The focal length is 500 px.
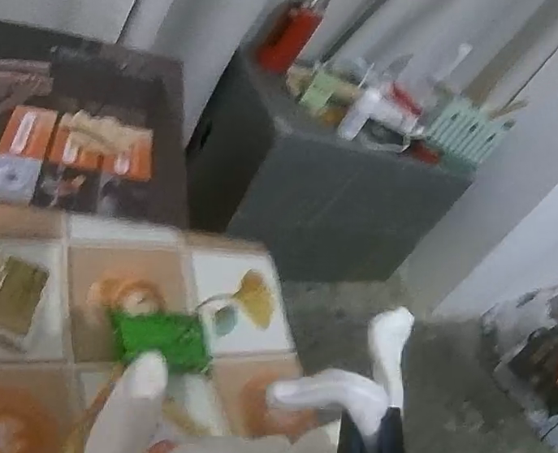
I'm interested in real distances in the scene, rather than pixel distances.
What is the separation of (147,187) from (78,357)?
26.5 cm

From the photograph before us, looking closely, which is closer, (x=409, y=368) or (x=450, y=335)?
(x=409, y=368)

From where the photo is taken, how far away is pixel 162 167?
0.573 metres

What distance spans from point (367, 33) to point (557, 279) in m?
1.014

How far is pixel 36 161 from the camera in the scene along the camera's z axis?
489 mm

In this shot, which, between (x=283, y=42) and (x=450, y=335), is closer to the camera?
(x=283, y=42)

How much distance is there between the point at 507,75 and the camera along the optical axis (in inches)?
47.70

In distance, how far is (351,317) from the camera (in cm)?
119.7

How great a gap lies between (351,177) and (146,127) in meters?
0.470

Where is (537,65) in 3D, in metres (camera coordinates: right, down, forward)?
(0.644, -0.446, 1.138)

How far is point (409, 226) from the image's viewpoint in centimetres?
117.7

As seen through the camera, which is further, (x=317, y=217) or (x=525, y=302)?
(x=525, y=302)

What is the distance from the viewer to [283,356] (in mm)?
385

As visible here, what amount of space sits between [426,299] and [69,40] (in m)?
1.125

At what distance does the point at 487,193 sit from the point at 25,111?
42.60 inches

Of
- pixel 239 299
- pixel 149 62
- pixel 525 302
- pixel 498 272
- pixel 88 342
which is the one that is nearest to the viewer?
pixel 88 342

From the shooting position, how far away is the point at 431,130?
1.069m

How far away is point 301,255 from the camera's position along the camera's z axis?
1.116 m

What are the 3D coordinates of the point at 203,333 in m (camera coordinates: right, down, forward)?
(-0.055, 0.074, 0.349)

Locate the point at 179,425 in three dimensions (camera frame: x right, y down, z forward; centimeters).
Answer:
(-6.8, 12.5, 30.2)

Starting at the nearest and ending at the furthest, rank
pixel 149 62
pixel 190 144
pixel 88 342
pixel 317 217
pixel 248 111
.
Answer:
pixel 88 342
pixel 149 62
pixel 248 111
pixel 317 217
pixel 190 144

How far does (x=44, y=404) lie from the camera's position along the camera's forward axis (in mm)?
269

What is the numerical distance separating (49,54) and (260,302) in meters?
0.506
